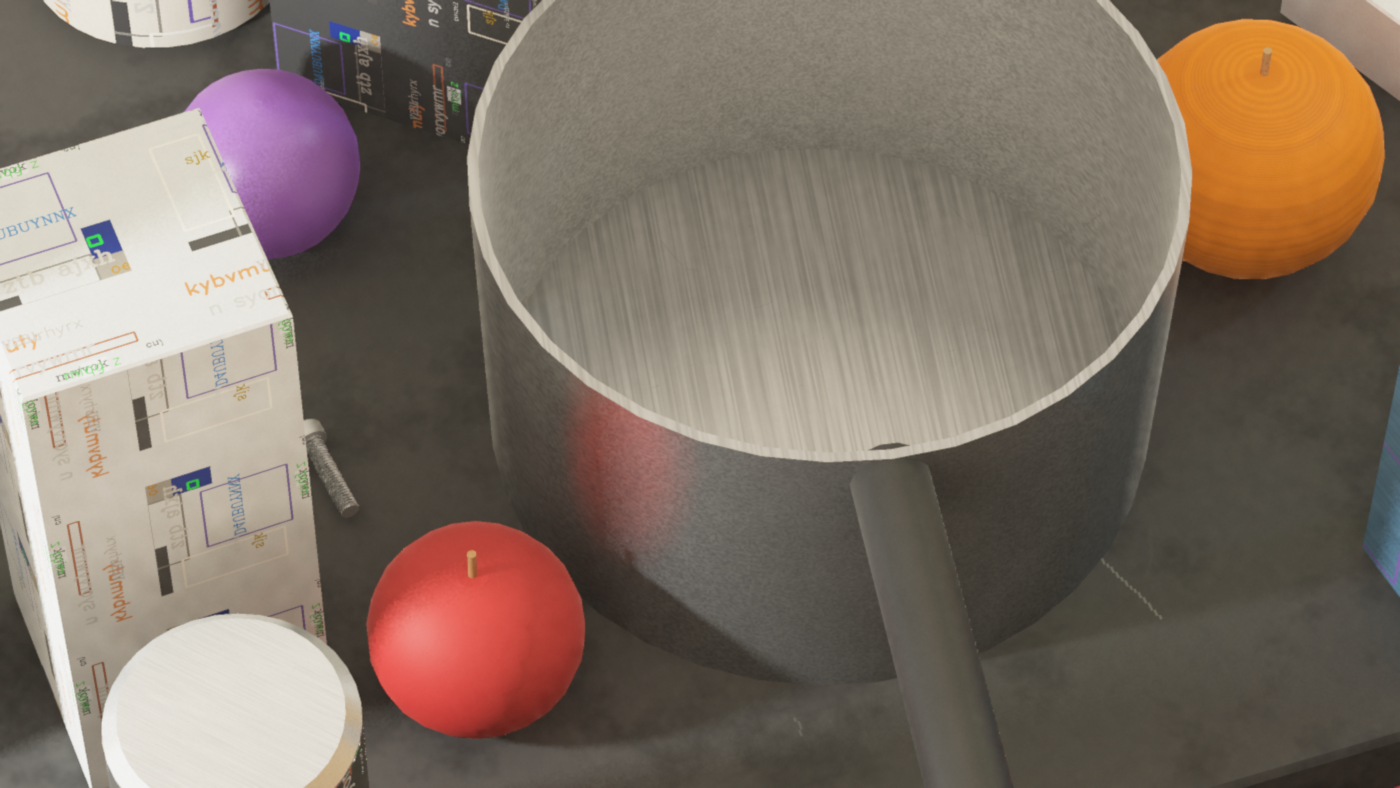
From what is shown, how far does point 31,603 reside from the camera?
1.38 m

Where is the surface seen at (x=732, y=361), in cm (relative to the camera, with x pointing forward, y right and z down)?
(146.4, 1.0, -1.0)

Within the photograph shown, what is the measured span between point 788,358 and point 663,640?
4.20 inches

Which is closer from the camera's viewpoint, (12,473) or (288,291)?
(12,473)

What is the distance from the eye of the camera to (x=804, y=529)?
1.34 m

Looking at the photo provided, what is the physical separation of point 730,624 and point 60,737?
0.19 metres

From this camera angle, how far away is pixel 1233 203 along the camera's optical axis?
1.44 meters

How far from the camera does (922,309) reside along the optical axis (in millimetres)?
1476

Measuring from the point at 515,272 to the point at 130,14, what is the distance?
0.519ft

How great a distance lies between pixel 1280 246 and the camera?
4.749 feet

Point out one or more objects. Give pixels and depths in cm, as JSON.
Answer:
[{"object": "bolt", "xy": [328, 469], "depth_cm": 143.7}, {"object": "box", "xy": [144, 411], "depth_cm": 125.0}]

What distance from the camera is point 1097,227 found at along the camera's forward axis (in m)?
1.47

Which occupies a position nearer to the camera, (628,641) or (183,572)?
(183,572)

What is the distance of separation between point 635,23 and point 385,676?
0.21 m

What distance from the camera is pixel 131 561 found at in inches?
51.14

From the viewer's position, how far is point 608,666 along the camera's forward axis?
1.41m

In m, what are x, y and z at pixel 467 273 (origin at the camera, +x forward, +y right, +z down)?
(1.488, -0.070, -0.036)

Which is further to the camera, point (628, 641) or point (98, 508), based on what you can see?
point (628, 641)
